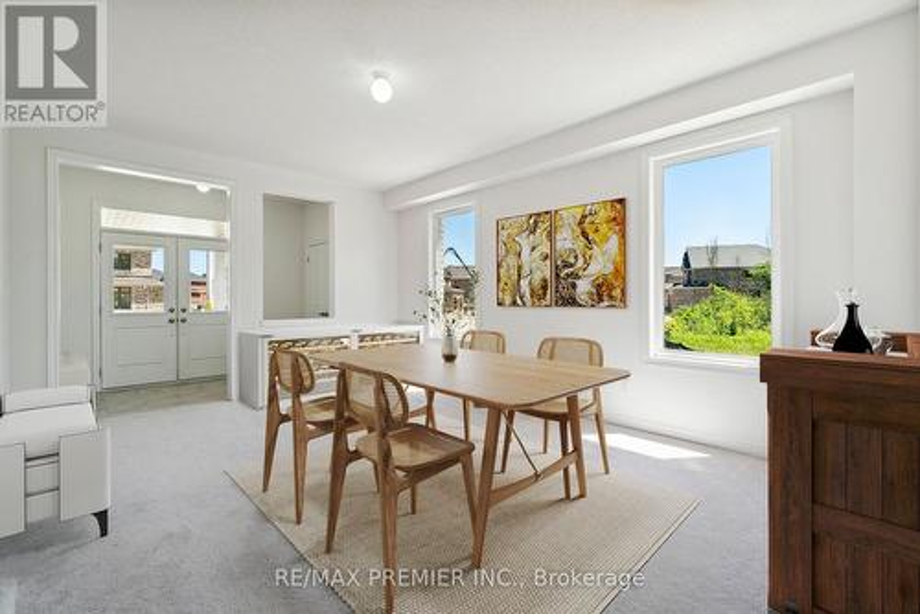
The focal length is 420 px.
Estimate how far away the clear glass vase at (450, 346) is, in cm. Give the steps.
Edges: (450, 330), (449, 362)
True size ~ 20.5 cm
Size in the image = sqrt((450 - 449)**2 + (362 - 330)**2) = 32 px
Depth = focal length * true size / size in the image = 420 * 20.5 / 32 = 269.1 cm
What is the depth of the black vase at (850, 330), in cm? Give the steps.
Edges: (852, 301), (852, 353)
True size ~ 18.2 cm
Size in the image = 353 - 301 = 52 px
Depth = focal length * true size / size in the image = 420 * 18.2 / 52 = 147.0 cm
